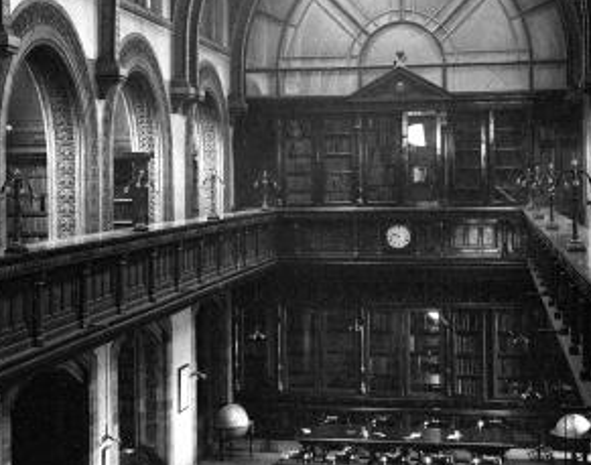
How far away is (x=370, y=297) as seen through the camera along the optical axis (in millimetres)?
24580

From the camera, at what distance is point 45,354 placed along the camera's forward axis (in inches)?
399

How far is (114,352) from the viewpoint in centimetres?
1725

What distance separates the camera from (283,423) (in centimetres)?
2470

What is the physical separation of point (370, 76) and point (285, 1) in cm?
259

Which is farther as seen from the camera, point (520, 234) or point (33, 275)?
point (520, 234)

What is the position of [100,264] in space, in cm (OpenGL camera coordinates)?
(-199, -33, -1181)

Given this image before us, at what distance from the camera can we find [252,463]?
22563 mm

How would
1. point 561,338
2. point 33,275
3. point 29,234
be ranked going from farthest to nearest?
point 29,234
point 561,338
point 33,275

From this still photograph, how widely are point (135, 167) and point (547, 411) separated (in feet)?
36.1

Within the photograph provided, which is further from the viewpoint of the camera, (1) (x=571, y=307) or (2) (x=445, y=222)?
(2) (x=445, y=222)

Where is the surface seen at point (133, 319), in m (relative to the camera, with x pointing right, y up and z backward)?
(-1.78, -0.95, -12.65)

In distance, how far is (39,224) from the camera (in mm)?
17256

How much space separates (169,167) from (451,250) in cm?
624

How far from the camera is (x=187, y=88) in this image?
66.8ft

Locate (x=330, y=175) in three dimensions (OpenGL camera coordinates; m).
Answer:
(0.76, 1.26, -25.97)

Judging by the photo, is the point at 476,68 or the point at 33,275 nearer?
the point at 33,275

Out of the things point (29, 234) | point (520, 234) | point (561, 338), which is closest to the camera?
point (561, 338)

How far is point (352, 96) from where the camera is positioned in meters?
25.4

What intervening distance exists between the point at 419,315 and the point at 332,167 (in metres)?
3.93

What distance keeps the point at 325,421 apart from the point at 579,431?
9247mm

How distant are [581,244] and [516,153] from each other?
42.7ft

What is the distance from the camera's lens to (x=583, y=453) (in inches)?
870
